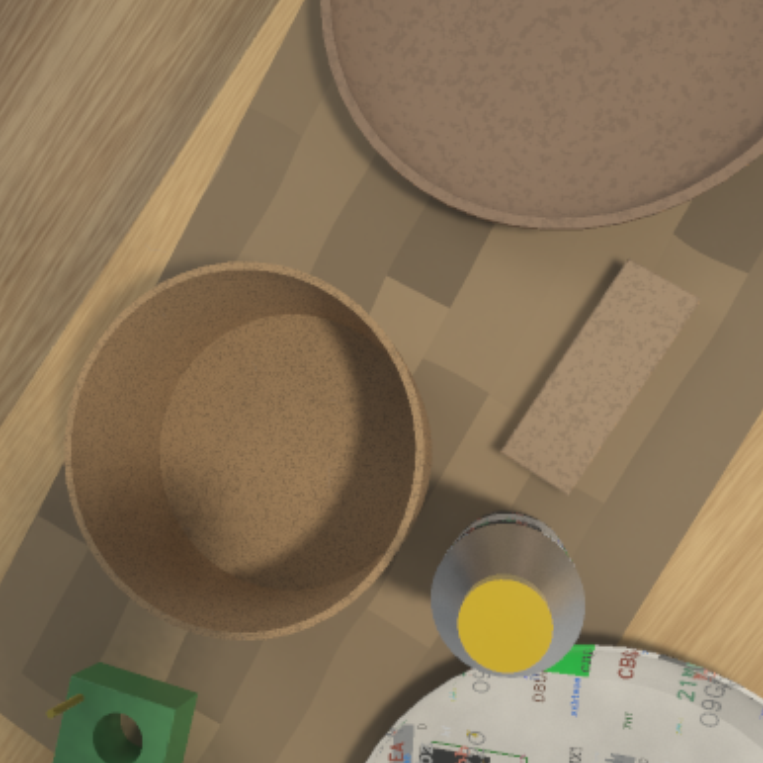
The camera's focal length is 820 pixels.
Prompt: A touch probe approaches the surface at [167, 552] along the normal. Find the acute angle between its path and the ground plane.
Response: 4 degrees.

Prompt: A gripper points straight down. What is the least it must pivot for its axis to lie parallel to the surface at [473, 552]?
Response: 27 degrees.

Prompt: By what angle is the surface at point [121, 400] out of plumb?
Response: 3 degrees.

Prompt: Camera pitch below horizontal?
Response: 79 degrees.

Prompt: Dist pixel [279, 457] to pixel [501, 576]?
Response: 0.186 metres.

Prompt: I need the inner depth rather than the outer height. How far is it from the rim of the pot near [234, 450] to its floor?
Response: 0.084 metres.

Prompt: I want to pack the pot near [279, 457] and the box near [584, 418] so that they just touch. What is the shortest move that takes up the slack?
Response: 0.033 metres.

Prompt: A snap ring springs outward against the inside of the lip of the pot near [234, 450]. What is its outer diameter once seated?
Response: 0.156 metres.

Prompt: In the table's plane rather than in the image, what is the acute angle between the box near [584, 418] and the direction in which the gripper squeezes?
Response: 55 degrees.

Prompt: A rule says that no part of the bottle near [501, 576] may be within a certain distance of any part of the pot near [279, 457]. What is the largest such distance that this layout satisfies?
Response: 0.018 metres.

